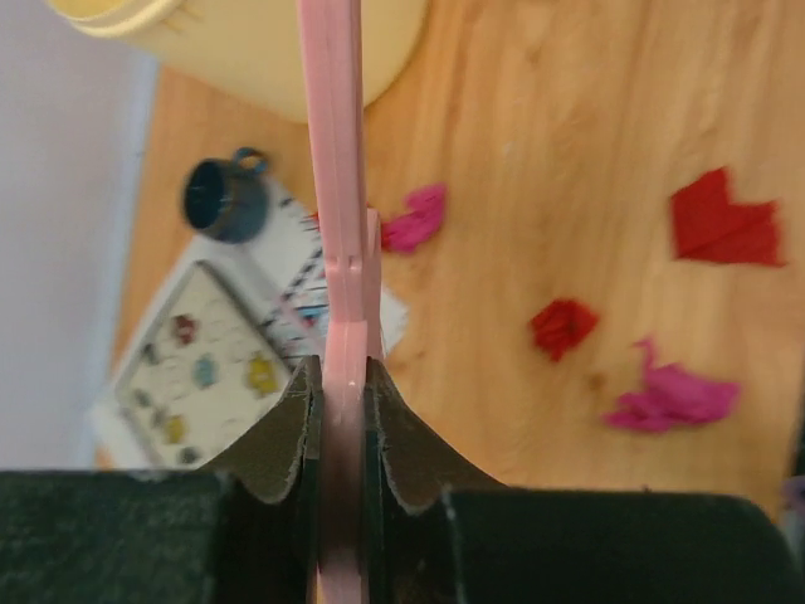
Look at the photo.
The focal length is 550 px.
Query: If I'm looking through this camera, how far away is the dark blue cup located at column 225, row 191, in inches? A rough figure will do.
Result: It's about 23 inches away.
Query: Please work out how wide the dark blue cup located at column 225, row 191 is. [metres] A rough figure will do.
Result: 0.09 metres, roughly.
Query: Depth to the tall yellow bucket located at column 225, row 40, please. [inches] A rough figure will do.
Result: Maybe 15 inches.
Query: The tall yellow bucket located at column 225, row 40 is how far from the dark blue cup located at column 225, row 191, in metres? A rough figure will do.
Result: Best guess: 0.21 metres.
